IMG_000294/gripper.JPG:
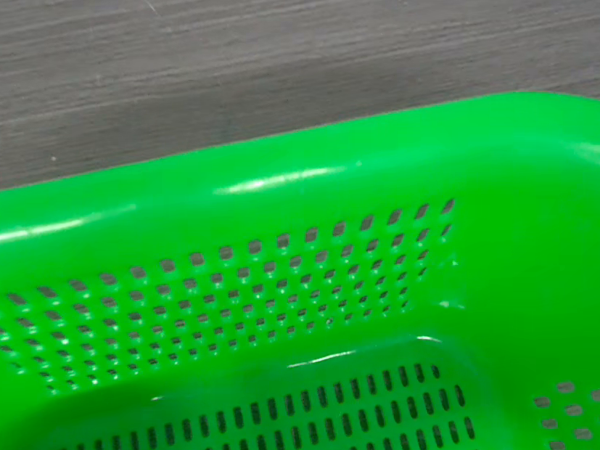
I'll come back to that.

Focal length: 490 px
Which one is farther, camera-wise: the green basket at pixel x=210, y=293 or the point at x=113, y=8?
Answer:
point at x=113, y=8
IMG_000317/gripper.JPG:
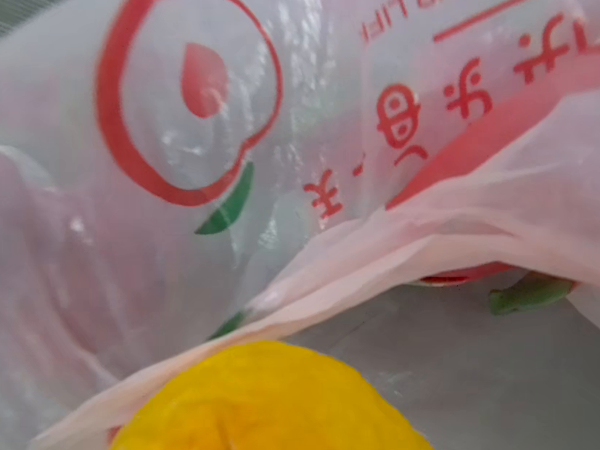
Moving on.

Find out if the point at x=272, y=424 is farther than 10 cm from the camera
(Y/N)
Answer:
N.
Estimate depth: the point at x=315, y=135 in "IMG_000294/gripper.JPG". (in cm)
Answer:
11.3
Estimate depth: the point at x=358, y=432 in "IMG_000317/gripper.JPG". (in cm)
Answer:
7.7
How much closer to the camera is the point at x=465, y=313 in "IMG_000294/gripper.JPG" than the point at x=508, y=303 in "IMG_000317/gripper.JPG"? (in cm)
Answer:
3.4
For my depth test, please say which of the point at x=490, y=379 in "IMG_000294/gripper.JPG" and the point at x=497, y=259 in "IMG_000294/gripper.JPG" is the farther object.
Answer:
point at x=490, y=379 in "IMG_000294/gripper.JPG"
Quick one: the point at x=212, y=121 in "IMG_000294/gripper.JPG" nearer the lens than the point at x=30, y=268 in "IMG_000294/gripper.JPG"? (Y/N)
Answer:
N.
